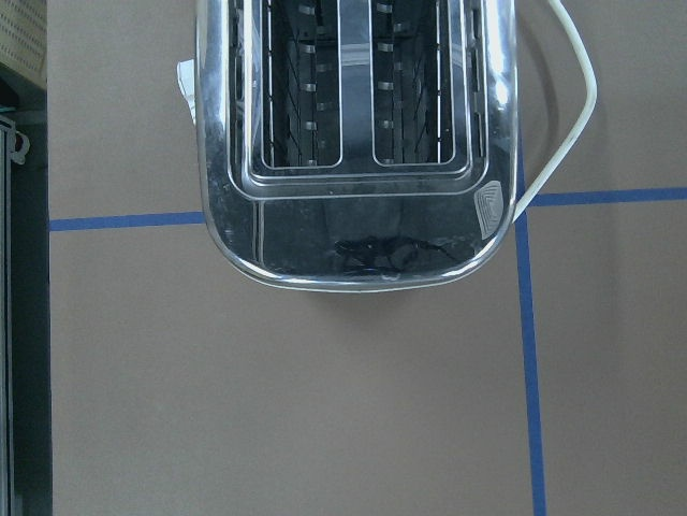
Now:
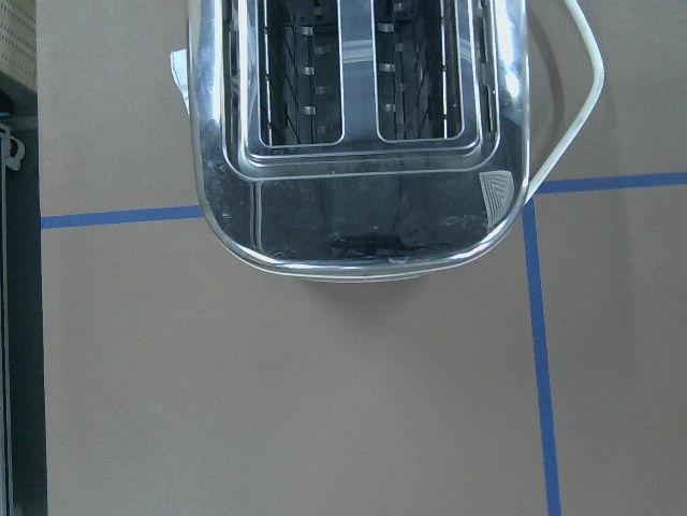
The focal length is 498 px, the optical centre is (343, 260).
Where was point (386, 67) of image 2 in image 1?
[385, 85]
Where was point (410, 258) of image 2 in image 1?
[402, 275]
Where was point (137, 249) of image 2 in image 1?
[142, 253]
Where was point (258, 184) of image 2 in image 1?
[260, 203]
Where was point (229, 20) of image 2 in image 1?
[235, 46]
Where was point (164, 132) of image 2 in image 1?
[170, 140]
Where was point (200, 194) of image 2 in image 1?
[204, 207]
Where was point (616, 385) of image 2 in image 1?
[602, 392]
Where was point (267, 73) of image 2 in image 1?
[271, 94]
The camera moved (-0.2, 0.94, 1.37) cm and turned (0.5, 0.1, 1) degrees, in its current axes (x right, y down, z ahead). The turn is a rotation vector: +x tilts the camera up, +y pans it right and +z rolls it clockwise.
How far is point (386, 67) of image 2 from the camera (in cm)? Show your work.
Same point in image 1: (385, 85)
Lens distortion: small
Corrected for the turn = (385, 85) rotated by (-0.5, -0.1, -1) degrees = (381, 89)
Shift in y = 89 − 67 = 22 px
Pixels from centre = 89 − 260 = -171 px
Depth = (focal length × move down − pixels from centre × move ahead) / shift = (498 × 0.94 − (-171) × 1.37) / 22 = (468.12 − (-234.27)) / 22 = 702.39 / 22 = 31.9 cm
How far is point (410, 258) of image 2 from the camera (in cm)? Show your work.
Same point in image 1: (402, 275)
Lens distortion: small
Corrected for the turn = (402, 275) rotated by (-0.5, -0.1, -1) degrees = (401, 278)
Shift in y = 278 − 258 = 20 px
Pixels from centre = 278 − 260 = 18 px
Depth = (focal length × move down − pixels from centre × move ahead) / shift = (498 × 0.94 − 18 × 1.37) / 20 = (468.12 − 24.66) / 20 = 443.46 / 20 = 22.2 cm
